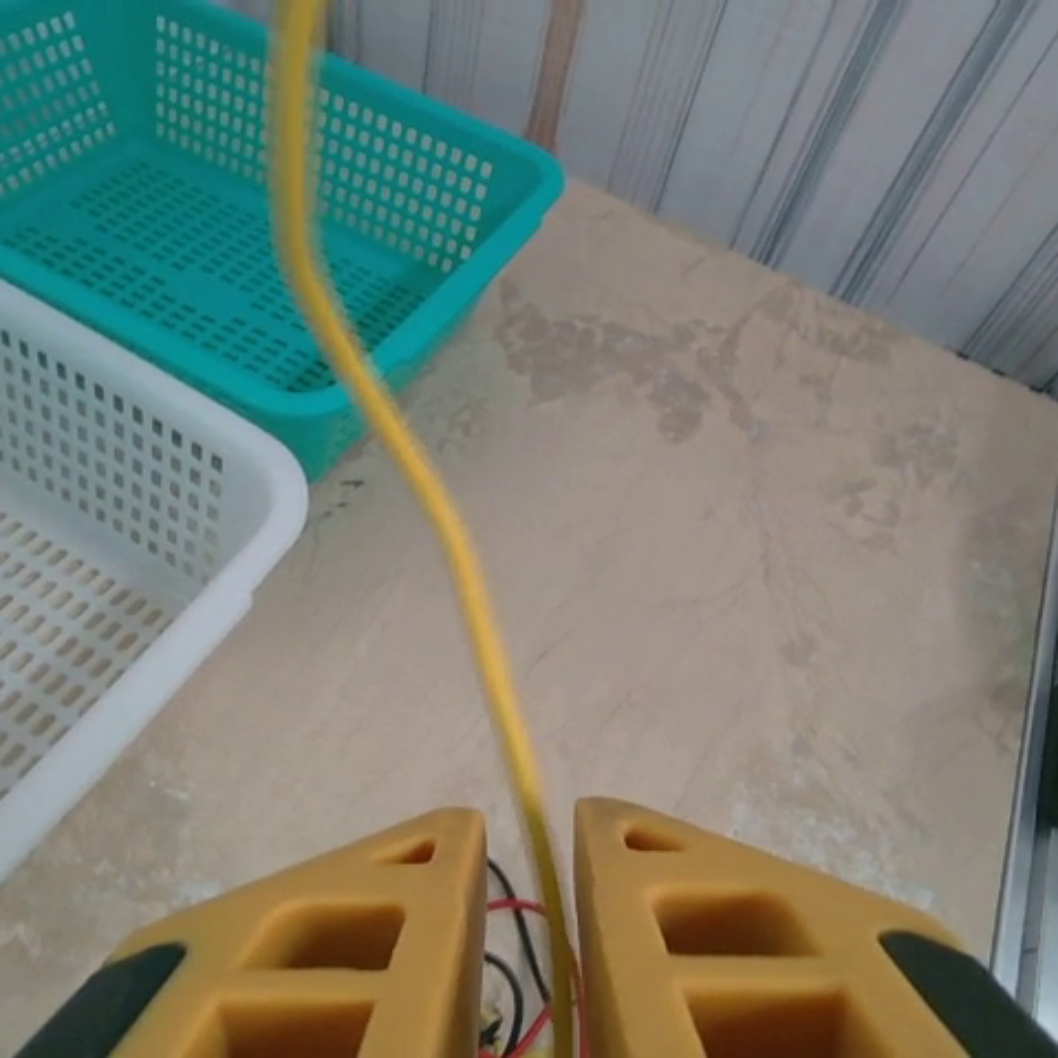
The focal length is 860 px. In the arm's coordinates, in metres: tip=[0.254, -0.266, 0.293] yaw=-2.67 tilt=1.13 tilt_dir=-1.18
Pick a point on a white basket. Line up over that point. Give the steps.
White basket: at (51, 527)
Where the gripper would land: below the picture
Error right in the picture: about -0.186 m
Error up in the picture: about 0.219 m
Picture right, in the arm's axes = (cos(yaw), sin(yaw)) = (cos(-2.67), sin(-2.67)) = (-0.891, -0.454)
Picture up, in the arm's axes = (-sin(yaw), cos(yaw)) = (0.454, -0.891)
Move = error right * picture right + error up * picture up = -0.186 * (-0.891, -0.454) + 0.219 * (0.454, -0.891) = (0.265, -0.111) m
Goal = tip + move = (0.254, -0.266) + (0.265, -0.111) = (0.519, -0.377) m
Distance to move = sqrt(0.265^2 + (-0.111)^2) = 0.287 m
Already lined up (within 0.02 m)? 0.287 >= 0.02, so no
